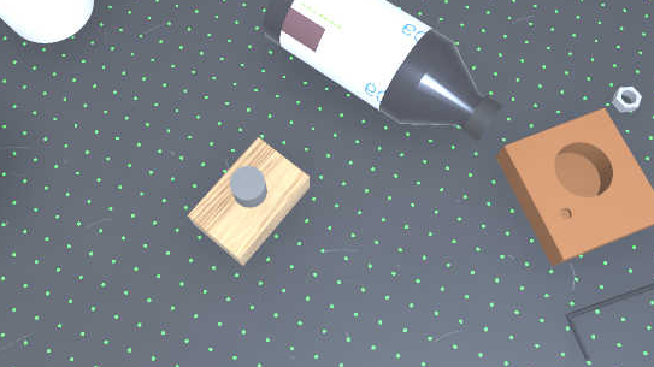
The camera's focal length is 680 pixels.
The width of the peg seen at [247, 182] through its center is 2.2 cm.
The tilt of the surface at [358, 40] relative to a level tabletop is 26 deg.
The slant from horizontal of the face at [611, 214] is 0 deg.
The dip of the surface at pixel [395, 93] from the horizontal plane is 56 deg.
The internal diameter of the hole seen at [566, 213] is 0.7 cm.
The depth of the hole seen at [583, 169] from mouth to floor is 2.2 cm.
